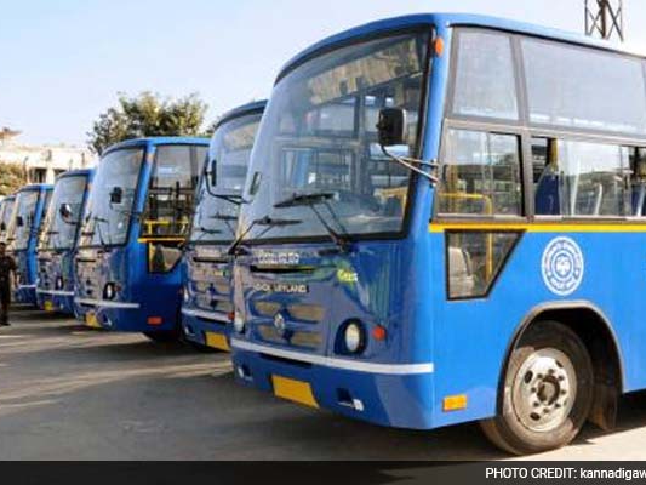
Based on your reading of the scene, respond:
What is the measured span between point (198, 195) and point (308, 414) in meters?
3.62

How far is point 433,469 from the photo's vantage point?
5654 millimetres

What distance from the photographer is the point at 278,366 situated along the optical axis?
589 cm

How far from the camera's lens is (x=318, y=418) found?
23.7 ft

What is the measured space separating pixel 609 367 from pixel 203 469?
3030mm

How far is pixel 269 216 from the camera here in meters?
6.12

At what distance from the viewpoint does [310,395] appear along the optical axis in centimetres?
561

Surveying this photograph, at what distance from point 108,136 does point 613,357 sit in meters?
31.4

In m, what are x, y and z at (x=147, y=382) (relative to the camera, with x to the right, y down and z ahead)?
(-1.96, 1.56, 9.27)

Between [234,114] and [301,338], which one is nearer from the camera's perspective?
[301,338]

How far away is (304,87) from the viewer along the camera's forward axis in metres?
6.23

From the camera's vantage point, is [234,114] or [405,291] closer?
[405,291]

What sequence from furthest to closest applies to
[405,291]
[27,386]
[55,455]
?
1. [27,386]
2. [55,455]
3. [405,291]

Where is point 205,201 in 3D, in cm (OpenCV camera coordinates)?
(-139, -48, 984)

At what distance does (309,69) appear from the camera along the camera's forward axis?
6242 millimetres

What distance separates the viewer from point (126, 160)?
37.9 ft

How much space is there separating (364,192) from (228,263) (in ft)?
11.7

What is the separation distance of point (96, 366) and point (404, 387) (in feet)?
21.2

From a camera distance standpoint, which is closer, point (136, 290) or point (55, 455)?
point (55, 455)

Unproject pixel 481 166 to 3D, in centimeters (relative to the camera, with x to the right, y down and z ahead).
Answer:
(105, -50, 549)

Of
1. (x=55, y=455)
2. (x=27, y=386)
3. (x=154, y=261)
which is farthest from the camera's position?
(x=154, y=261)

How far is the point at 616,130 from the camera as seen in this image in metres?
6.35

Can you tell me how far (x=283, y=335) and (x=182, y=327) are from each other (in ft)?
15.5
